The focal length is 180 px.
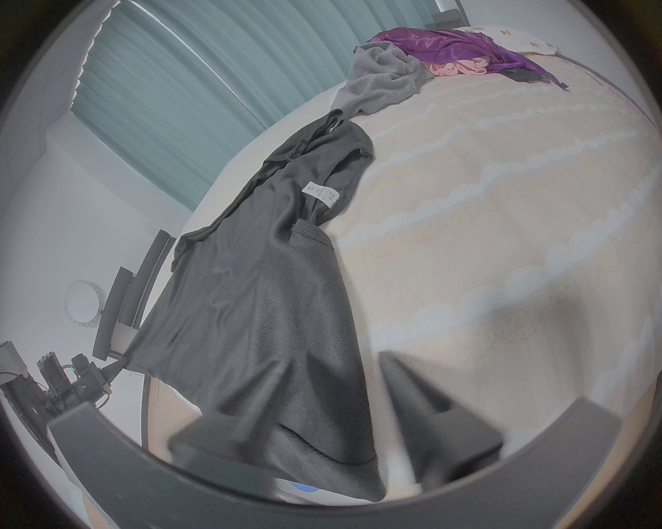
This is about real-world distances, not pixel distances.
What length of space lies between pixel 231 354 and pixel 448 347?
0.724 ft

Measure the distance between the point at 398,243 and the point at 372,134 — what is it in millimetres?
189

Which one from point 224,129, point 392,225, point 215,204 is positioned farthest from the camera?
point 224,129

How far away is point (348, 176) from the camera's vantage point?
0.18 m

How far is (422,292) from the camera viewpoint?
9.6cm

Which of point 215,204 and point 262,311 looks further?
point 215,204

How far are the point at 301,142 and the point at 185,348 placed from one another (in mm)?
422

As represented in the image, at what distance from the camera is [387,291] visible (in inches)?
4.27

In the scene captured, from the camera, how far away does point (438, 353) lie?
7.7 cm

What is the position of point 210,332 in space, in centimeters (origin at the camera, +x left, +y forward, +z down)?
(18.2, 22.9, 10.3)

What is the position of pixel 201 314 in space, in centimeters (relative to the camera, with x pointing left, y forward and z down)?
(22.9, 26.7, 8.7)

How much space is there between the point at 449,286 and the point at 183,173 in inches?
100.26

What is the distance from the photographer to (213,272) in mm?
307

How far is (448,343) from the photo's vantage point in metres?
0.08

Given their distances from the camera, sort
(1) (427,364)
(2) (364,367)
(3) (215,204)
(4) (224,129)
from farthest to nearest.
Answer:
(4) (224,129), (3) (215,204), (2) (364,367), (1) (427,364)

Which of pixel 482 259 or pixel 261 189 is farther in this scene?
pixel 261 189

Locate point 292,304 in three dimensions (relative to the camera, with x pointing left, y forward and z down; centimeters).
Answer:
(3.3, 14.8, 3.4)

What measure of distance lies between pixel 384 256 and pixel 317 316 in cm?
6.9

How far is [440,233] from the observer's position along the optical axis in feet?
0.35

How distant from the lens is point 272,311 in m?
0.15

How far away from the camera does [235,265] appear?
0.27 metres

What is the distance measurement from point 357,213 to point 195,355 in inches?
12.47
